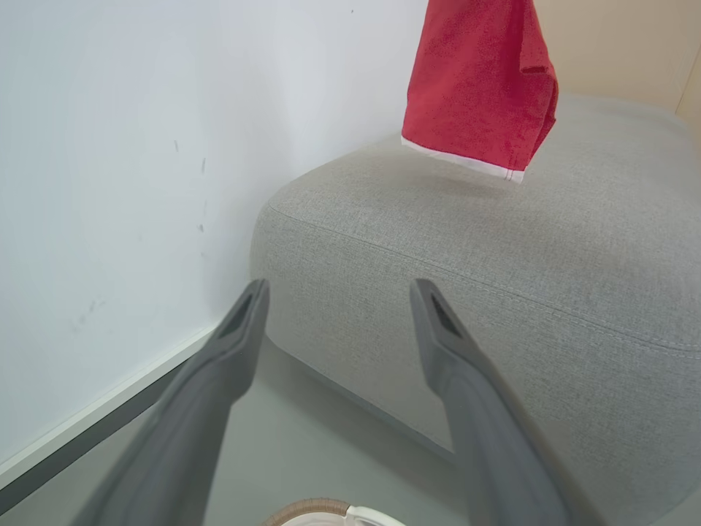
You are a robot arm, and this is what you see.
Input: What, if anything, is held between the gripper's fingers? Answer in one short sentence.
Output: The gripper's fingers are open and hold nothing.
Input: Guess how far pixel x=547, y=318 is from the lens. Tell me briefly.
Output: Close to 303 millimeters.
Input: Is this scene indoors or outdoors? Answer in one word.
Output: Indoors
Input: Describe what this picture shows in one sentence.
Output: Two open grey gripper fingers point towards a grey upholstered seat beside a white wall, with a red cloth with a white edge hanging above the seat and part of a round-rimmed object at the bottom.
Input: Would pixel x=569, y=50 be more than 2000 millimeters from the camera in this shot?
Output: No
